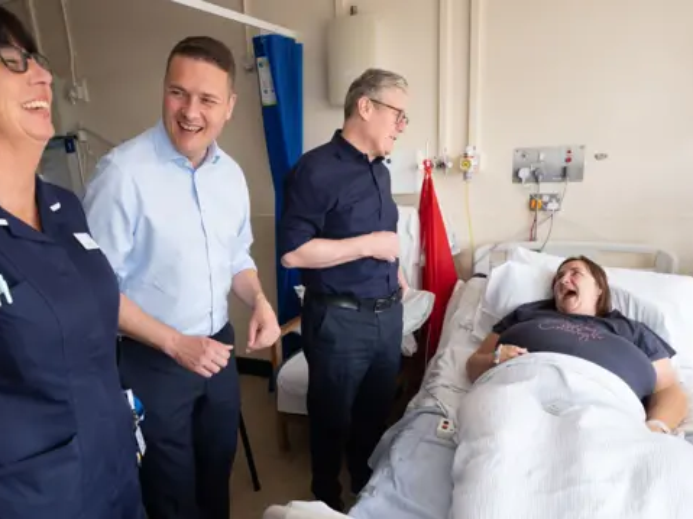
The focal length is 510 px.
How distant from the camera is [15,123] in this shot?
0.79 m

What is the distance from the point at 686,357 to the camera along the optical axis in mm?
1969

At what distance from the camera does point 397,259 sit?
6.13 feet

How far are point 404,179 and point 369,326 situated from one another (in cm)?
116

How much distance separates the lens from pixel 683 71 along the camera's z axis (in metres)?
2.21

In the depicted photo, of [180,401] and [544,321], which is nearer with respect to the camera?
[180,401]

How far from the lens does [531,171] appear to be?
97.7 inches

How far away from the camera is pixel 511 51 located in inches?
95.0

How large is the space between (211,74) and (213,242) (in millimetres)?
413

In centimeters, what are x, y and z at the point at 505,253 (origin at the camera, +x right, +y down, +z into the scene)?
(80, -3, 260)

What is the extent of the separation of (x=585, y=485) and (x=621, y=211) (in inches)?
67.8

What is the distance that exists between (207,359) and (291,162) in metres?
1.78

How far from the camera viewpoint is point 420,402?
5.64 ft

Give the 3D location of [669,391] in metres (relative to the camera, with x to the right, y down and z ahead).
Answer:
(1.04, 0.43, 1.67)

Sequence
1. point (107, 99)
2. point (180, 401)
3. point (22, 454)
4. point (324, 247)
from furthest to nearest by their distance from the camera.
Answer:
point (107, 99), point (324, 247), point (180, 401), point (22, 454)

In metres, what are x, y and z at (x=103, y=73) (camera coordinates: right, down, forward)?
(-1.55, -1.19, 3.23)

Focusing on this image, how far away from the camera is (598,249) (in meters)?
2.47

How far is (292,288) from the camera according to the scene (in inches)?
112

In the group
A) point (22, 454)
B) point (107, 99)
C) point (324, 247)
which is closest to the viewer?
point (22, 454)

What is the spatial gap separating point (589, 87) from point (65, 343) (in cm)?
236

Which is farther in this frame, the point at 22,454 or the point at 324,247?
the point at 324,247

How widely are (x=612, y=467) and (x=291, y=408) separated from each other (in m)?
1.46
